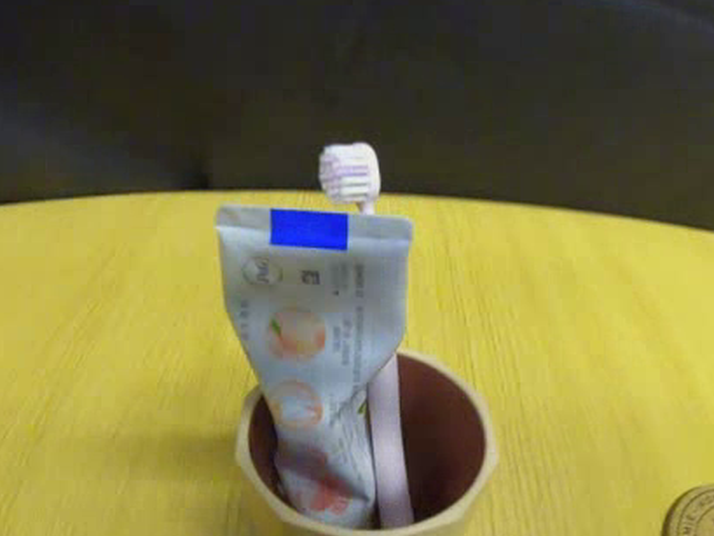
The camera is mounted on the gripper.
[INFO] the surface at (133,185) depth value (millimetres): 459
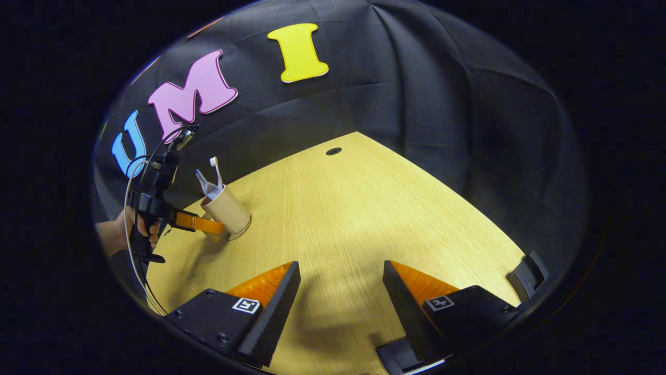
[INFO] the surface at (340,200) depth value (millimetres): 310
